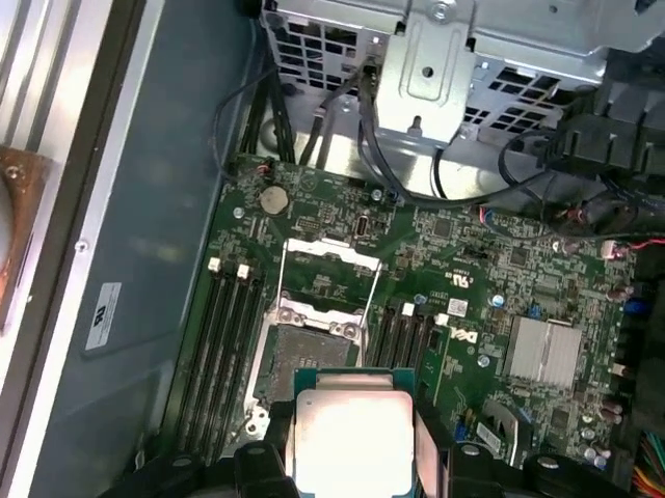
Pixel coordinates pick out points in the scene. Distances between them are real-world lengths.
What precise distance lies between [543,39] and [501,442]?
22.3 centimetres

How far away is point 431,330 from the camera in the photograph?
0.284m

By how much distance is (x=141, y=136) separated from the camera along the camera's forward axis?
0.167 meters

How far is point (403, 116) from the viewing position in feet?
0.722

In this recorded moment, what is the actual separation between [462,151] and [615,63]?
113 millimetres

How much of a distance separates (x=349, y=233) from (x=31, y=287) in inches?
7.73

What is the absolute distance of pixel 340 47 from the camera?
250mm

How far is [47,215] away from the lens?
0.322 meters

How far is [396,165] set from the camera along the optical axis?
0.317 metres

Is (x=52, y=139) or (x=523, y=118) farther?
(x=52, y=139)

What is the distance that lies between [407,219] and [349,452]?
186 millimetres

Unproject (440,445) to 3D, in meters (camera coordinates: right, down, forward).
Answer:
(0.031, 0.054, 0.115)

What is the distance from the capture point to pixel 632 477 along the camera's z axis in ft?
0.878

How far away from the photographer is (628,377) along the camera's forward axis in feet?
0.911

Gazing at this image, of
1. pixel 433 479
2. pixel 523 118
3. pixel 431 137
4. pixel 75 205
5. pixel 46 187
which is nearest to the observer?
pixel 433 479

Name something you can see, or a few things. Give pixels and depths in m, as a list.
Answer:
- green motherboard (468, 260): 0.296 m
- cpu cover (329, 272): 0.296 m

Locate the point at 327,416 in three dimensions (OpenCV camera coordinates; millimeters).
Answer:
(-1, 59, 148)

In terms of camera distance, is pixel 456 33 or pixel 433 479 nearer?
pixel 433 479
